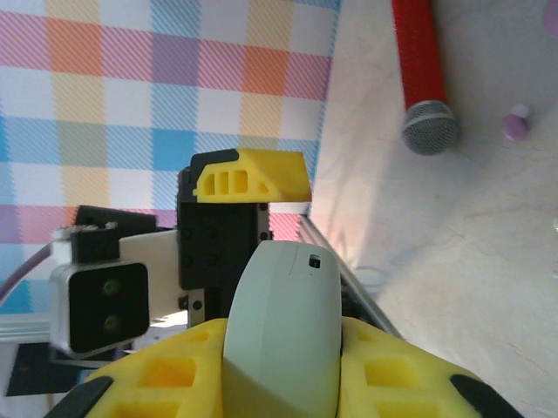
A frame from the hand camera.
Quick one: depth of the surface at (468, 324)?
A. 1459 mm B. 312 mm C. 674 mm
B. 312 mm
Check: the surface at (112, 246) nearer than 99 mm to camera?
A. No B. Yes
A. No
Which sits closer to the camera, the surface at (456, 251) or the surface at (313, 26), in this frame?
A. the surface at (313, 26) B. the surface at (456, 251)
B. the surface at (456, 251)
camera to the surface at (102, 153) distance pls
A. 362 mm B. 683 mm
B. 683 mm
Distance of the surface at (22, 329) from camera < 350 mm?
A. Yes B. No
B. No
